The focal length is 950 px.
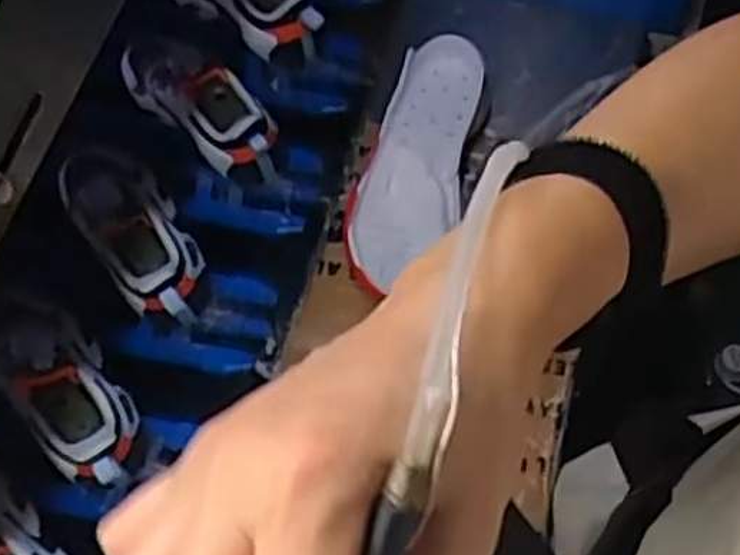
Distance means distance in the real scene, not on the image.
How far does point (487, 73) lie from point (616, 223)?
532 mm

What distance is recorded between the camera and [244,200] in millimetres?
850

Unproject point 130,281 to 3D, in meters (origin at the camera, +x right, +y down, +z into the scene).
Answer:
(-0.175, 0.005, 0.746)

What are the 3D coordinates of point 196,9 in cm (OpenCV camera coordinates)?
(-14.9, -23.6, 89.9)

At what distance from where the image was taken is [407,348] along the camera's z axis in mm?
252

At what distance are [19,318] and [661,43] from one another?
1.894 feet

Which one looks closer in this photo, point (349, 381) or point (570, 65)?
point (349, 381)

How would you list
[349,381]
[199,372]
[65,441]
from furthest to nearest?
[199,372] > [65,441] > [349,381]

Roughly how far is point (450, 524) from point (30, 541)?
512 mm

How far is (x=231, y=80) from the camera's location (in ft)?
2.656

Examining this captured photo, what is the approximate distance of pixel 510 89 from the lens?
80.6 centimetres

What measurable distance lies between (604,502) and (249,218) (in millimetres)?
419

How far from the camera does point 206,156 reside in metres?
0.834

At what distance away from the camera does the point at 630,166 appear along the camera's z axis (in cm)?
30.2

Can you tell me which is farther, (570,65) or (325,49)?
(325,49)

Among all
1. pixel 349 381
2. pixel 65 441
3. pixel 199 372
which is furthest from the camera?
pixel 199 372

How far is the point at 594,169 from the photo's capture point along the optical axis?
0.308 metres

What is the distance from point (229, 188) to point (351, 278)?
15.3 cm

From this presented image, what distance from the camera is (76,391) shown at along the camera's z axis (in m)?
0.709

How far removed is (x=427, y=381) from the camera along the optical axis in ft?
0.719

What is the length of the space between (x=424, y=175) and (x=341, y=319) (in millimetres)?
132

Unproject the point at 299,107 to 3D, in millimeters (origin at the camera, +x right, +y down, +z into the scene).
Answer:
(-60, -152, 898)

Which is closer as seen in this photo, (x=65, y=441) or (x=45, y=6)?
(x=65, y=441)
